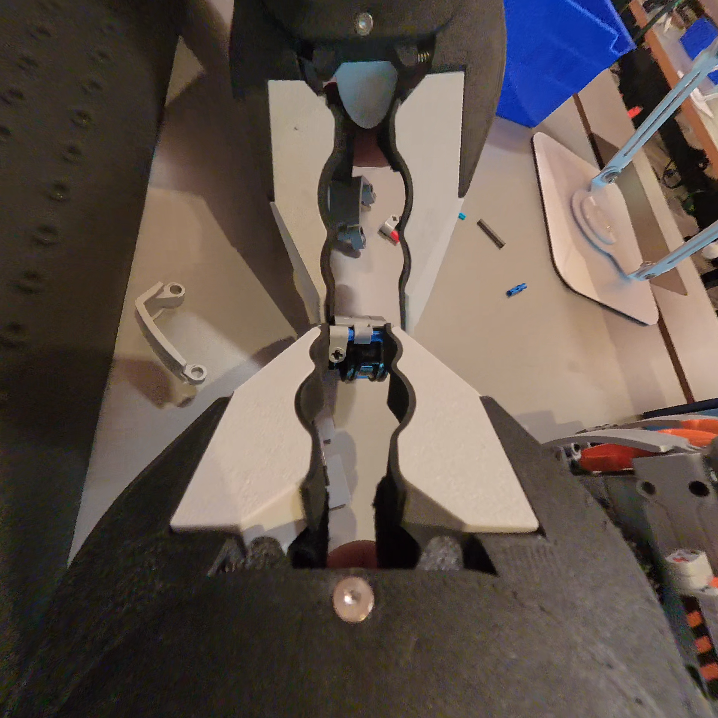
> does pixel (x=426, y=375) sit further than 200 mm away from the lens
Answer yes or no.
No
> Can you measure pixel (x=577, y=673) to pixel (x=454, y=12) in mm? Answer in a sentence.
It comes to 169 mm.
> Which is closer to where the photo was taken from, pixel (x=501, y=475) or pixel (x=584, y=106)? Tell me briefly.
Looks like pixel (x=501, y=475).
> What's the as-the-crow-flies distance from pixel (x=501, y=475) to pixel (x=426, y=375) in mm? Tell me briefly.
Roughly 37 mm in a straight line.
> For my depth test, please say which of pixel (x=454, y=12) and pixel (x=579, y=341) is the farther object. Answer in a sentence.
Pixel (x=579, y=341) is deeper.
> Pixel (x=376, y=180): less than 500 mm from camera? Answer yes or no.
Yes
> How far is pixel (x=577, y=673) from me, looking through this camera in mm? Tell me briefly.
Maybe 43 mm.
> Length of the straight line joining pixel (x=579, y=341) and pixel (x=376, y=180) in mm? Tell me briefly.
Around 226 mm.
